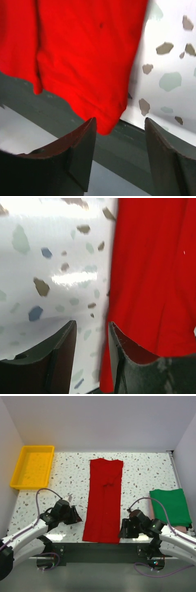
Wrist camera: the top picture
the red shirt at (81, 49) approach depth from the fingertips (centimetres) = 5.7
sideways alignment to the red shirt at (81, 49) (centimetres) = 3.8 left
